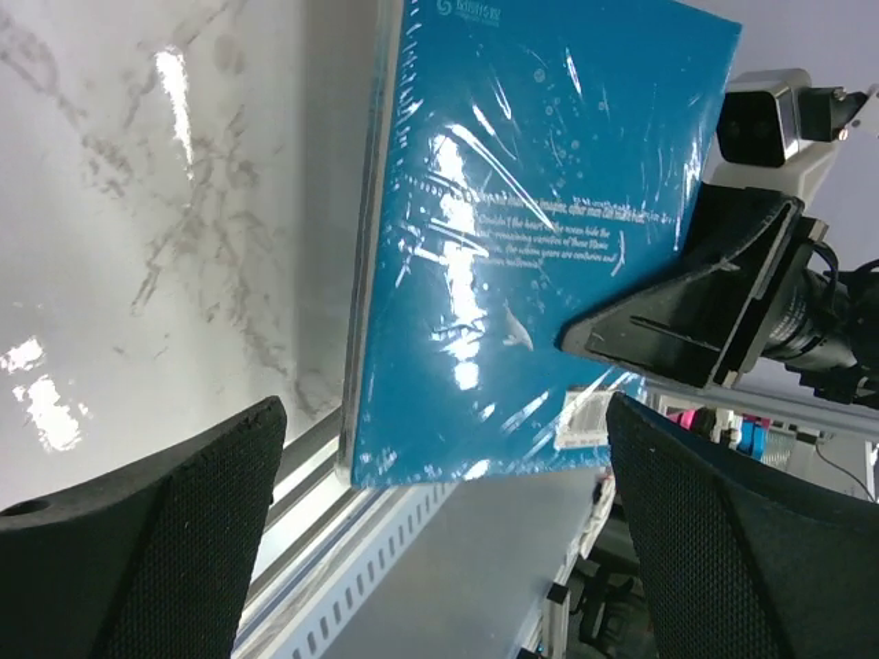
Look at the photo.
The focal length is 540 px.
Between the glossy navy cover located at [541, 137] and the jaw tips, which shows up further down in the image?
In the image, the jaw tips appear further down.
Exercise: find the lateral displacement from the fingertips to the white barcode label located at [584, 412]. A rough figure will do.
Should be 6 cm to the right.
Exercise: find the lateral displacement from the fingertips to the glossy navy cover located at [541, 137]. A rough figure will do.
Should be 4 cm to the right.
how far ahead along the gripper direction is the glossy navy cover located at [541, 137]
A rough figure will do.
Something like 10 cm.
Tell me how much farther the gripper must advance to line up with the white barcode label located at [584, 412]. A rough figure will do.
It's 5 cm.
